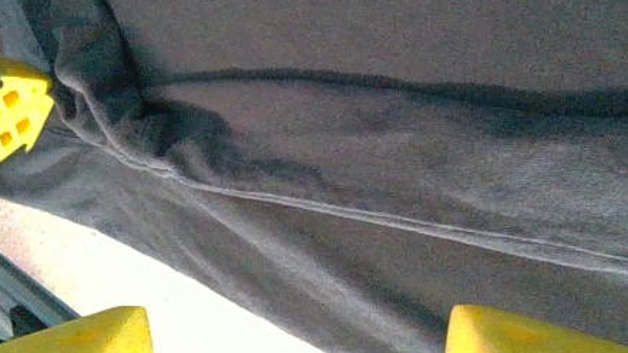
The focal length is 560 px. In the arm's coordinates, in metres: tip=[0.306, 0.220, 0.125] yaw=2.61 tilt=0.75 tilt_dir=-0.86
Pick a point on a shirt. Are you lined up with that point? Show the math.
Shirt: pixel (402, 63)
Where the gripper would land if it went straight down: (537, 168)
Error right in the image ≈ -0.050 m
Error up in the image ≈ 0.030 m
Image right, in the arm's axes = (cos(yaw), sin(yaw)) = (cos(2.61), sin(2.61)) = (-0.862, 0.507)
Image up, in the arm's axes = (-sin(yaw), cos(yaw)) = (-0.507, -0.862)
Move = error right × image right + error up × image up = -0.050 × (-0.862, 0.507) + 0.030 × (-0.507, -0.862) = (0.028, -0.051) m
New position = tip + move = (0.306, 0.220) + (0.028, -0.051) = (0.334, 0.169) m
Length of the move = √(0.028² + (-0.051)²) = 0.058 m
Lined up (within 0.02 m)? 0.058 ≥ 0.02, so no
